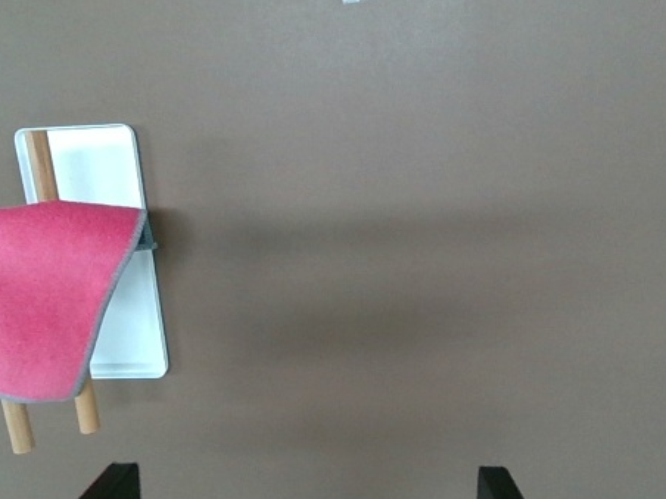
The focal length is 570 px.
does the spot at <120, 432> exceed 1000 mm in distance from the camera

No.

From the camera, how far is the spot at <616, 442> (millimeters)?

544 mm.

At what distance from the camera does the spot at <358, 58> appear (millimeters)?

479 mm.

